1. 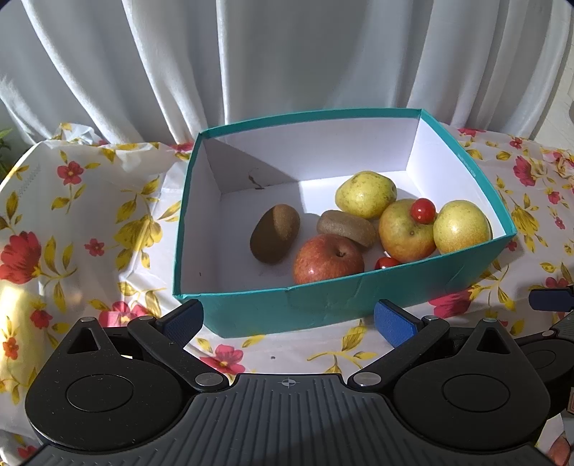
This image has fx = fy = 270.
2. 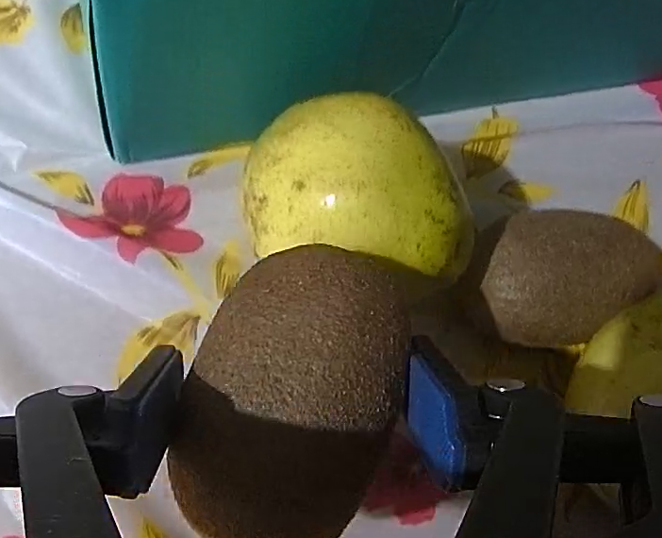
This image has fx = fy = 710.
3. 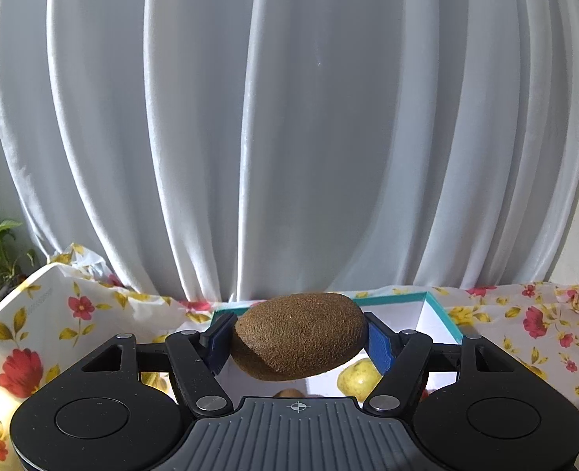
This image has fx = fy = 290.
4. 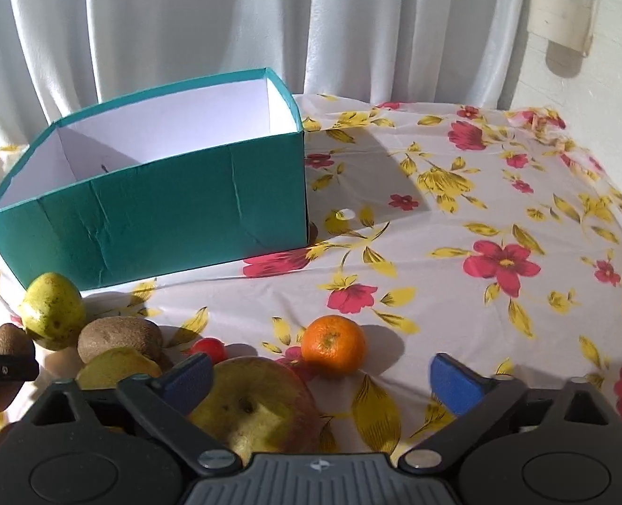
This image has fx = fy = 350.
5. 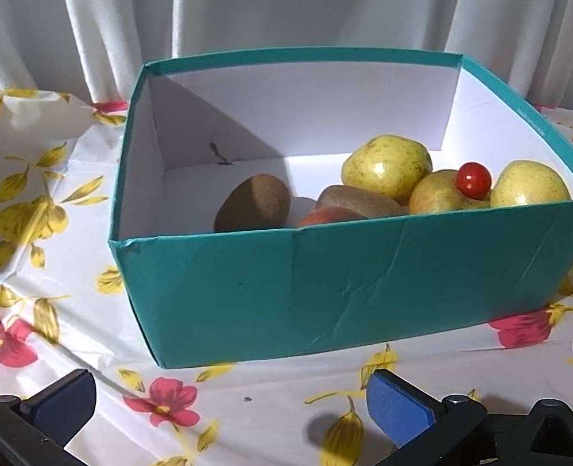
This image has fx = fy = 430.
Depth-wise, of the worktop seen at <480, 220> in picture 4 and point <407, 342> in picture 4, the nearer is point <407, 342> in picture 4.
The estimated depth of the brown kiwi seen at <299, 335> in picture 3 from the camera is 12 centimetres.
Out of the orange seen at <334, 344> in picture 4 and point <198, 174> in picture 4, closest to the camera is the orange seen at <334, 344> in picture 4.
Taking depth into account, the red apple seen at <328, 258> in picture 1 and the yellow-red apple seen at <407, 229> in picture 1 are 9 centimetres apart.
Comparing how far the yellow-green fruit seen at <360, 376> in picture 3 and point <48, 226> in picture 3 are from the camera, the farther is point <48, 226> in picture 3.
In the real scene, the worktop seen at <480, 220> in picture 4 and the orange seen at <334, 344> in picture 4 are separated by 23 centimetres, point to point.
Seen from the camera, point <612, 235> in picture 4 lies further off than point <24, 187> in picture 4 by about 6 centimetres.
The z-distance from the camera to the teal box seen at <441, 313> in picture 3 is 33 centimetres.
